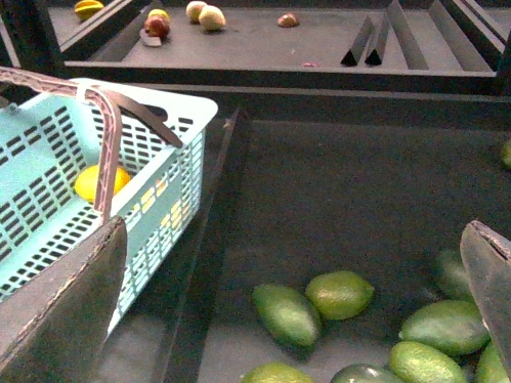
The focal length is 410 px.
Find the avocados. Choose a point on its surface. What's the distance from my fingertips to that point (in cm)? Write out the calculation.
Where the fingertips would meet: at (292, 233), depth ≈ 10.0 cm
Avocados: at (339, 294), depth ≈ 50.6 cm
Ahead = object depth − fingertip depth = 50.6 − 10.0 = 40.6 cm
Right of the fingertips ≈ 9.1 cm
Down from the fingertips ≈ 16.7 cm
Distance = √(ahead² + right² + down²) = √(40.6² + 9.1² + 16.7²) = 44.8 cm
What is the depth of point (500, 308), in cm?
8.6
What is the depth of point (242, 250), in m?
0.617
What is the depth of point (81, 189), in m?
0.666
